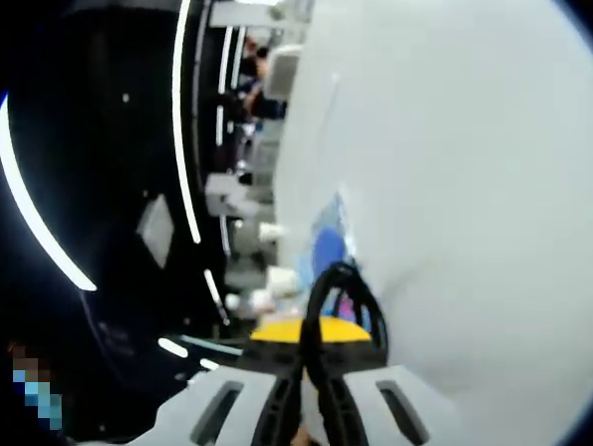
Which of the spot at pixel x=192, y=82 and the table @ x=457, y=181 is at the front, depth-wise?
The table @ x=457, y=181.
What's the spatial distance between the spot at pixel x=192, y=82 and the table @ x=457, y=181 in centimeters?
552 centimetres.
Pick the farther one: the spot at pixel x=190, y=189 or the spot at pixel x=324, y=76.
The spot at pixel x=190, y=189.
Which is further into the scene, the spot at pixel x=375, y=255 or the spot at pixel x=249, y=277?
The spot at pixel x=249, y=277.
Judging from the image, how far is the spot at pixel x=165, y=113 from the spot at pixel x=190, y=189 in centimeters?
195 centimetres.
